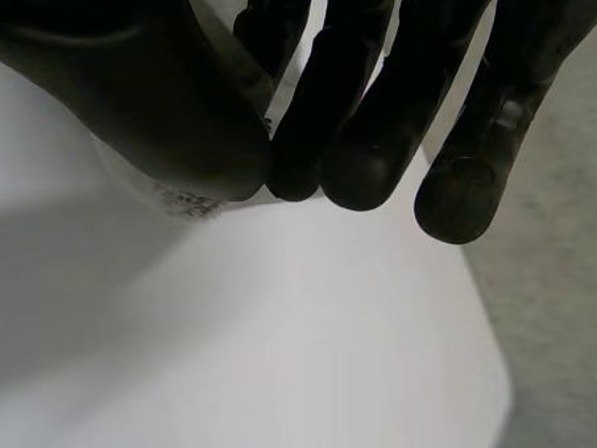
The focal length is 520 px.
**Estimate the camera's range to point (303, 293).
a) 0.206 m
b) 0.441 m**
b

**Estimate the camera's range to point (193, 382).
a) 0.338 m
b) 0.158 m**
a

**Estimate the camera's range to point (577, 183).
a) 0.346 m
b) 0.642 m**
b

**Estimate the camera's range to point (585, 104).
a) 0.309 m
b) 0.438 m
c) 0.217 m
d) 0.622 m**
d

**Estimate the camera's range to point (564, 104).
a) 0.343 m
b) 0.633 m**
b

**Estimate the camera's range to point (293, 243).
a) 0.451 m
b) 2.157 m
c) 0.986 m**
a

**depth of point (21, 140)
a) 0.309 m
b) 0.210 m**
a

